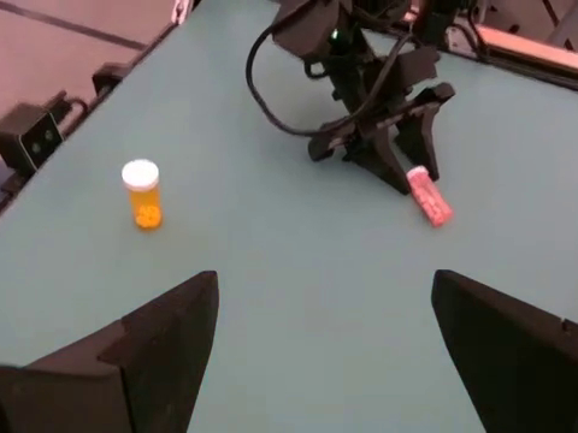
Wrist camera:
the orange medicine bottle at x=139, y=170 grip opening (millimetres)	22
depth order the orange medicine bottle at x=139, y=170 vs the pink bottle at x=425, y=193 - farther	pink bottle
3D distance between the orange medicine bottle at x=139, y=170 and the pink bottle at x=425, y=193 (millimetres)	279
